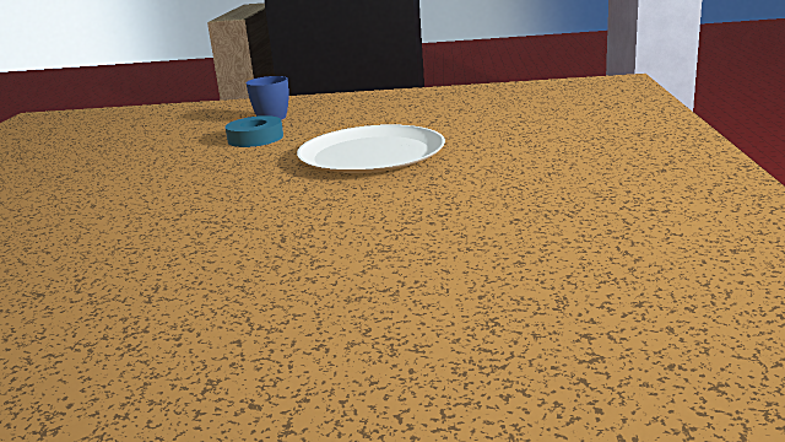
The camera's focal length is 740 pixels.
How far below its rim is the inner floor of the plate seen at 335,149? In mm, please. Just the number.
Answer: 9
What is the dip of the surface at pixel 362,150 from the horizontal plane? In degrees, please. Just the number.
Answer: 0
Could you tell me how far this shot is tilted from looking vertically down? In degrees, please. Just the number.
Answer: 67
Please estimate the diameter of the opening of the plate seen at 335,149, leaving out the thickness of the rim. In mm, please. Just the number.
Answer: 152
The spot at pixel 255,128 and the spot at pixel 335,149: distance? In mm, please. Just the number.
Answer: 111
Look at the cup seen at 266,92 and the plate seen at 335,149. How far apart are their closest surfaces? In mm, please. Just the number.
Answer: 136
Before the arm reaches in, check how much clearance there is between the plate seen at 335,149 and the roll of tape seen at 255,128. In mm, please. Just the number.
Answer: 64
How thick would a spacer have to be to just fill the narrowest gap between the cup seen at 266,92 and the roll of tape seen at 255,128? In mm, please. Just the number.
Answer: 36
